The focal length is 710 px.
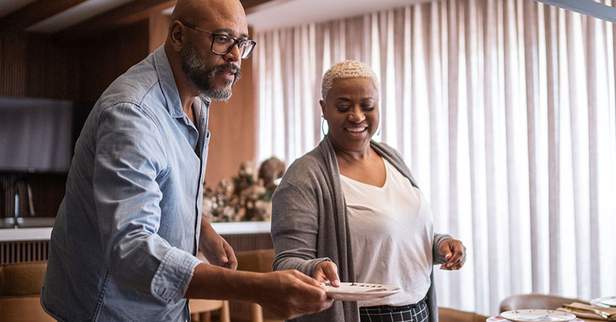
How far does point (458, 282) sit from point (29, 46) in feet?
14.1

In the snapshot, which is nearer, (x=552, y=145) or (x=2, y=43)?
(x=552, y=145)

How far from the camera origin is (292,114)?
6412 millimetres

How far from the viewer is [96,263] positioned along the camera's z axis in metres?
1.54

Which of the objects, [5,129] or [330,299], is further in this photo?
[5,129]

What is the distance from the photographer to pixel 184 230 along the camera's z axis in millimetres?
1614

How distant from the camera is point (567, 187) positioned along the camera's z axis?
468 centimetres

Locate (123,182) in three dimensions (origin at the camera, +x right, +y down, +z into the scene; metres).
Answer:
(-0.35, 0.04, 1.35)

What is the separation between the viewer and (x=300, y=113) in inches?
250

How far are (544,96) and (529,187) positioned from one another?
638mm

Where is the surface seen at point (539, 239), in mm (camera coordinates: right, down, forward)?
(1582, 538, 4758)

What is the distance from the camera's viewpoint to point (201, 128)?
70.8 inches

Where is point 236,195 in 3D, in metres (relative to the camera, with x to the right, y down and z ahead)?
(-0.49, 0.23, 4.81)

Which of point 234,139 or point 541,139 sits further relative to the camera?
point 234,139

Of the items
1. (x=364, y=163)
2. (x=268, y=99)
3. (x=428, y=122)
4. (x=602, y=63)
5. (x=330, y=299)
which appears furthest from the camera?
(x=268, y=99)

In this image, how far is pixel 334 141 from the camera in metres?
2.15

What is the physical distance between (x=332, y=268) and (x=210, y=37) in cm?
59

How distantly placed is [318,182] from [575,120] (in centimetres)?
316

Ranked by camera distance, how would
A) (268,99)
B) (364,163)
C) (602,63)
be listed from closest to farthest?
1. (364,163)
2. (602,63)
3. (268,99)

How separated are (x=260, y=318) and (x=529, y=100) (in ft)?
8.44

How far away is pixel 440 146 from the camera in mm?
5400

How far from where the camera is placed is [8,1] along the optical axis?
546 centimetres

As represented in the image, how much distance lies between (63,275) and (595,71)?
3.90 m
